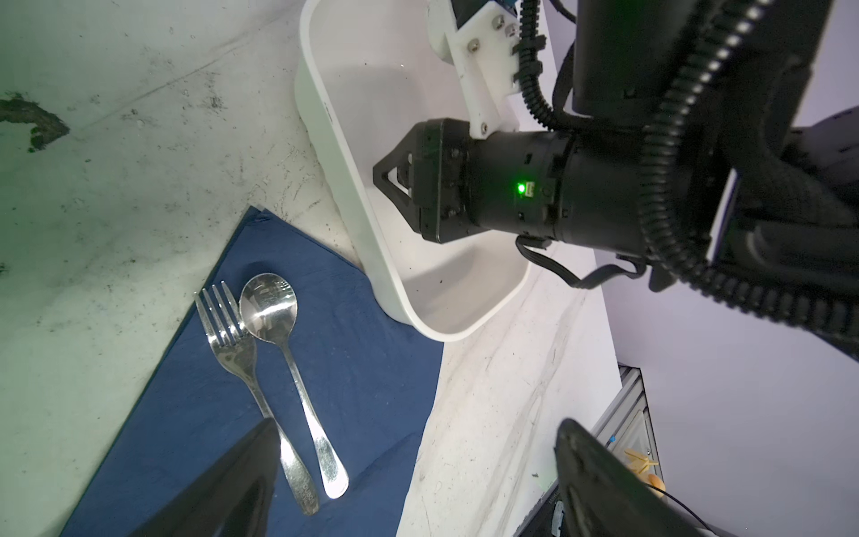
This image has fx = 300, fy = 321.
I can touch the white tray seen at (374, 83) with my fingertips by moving 40 millimeters to the left, 102 millimeters up and 262 millimeters forward.
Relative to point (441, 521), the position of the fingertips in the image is higher.
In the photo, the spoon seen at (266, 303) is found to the left of the gripper.
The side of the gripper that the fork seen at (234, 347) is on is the left.
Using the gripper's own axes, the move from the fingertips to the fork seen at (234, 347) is 120 millimeters to the left, 46 millimeters down and 94 millimeters forward.
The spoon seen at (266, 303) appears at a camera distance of 197 millimeters.
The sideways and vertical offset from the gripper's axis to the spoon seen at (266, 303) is 99 millimeters to the left and 22 millimeters down.
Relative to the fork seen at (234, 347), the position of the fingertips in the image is lower.
